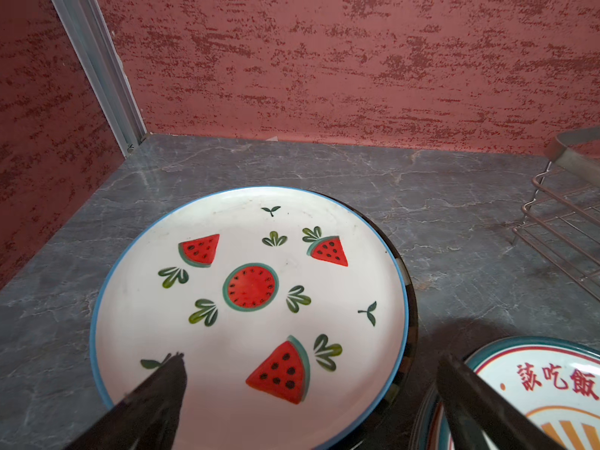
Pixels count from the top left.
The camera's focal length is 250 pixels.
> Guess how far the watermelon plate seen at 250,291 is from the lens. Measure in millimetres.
roughly 188 millimetres
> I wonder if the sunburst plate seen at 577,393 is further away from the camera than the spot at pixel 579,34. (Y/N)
N
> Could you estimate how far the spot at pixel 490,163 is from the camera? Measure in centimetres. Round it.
roughly 39 centimetres
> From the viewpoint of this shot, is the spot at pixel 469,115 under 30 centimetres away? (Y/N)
N
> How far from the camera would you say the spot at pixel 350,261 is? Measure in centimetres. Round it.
roughly 21 centimetres
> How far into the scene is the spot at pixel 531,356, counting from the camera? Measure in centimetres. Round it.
roughly 16 centimetres
